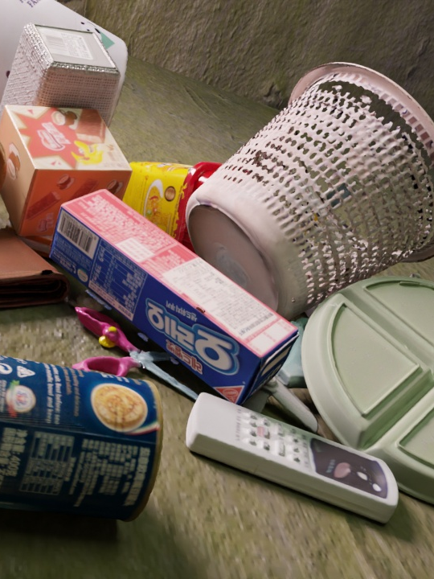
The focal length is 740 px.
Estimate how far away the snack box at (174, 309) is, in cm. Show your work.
Edges: (58, 217), (276, 374)
Actual size ≈ 20.9 cm
Size in the image = √((276 − 58)² + (374 − 217)²) = 269 px
Depth = focal length × actual size / size in the image = 740 × 20.9 / 269 = 57.5 cm
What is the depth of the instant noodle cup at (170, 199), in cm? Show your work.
Edges: (129, 164), (221, 164)
Actual size ≈ 10.3 cm
Size in the image = 221 − 129 = 92 px
Depth = focal length × actual size / size in the image = 740 × 10.3 / 92 = 82.8 cm
